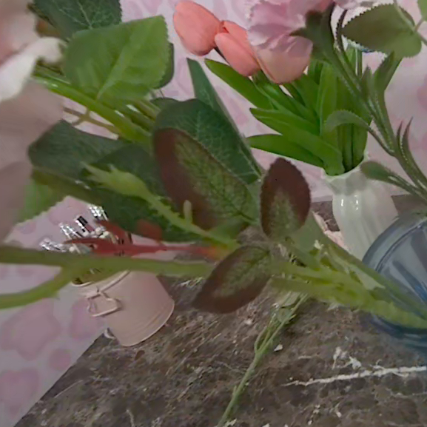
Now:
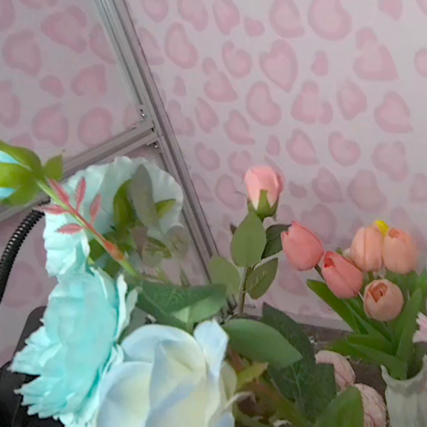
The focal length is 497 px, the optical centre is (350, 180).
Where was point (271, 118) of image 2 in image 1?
out of view
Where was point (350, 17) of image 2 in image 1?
out of view
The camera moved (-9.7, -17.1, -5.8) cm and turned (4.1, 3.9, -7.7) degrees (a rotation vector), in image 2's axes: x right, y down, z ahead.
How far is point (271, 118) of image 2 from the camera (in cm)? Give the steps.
Match in image 1: out of view, so can't triangulate
Estimated depth ~ 83.3 cm
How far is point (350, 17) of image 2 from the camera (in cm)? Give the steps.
Match in image 1: out of view, so can't triangulate
Estimated depth ~ 69.6 cm
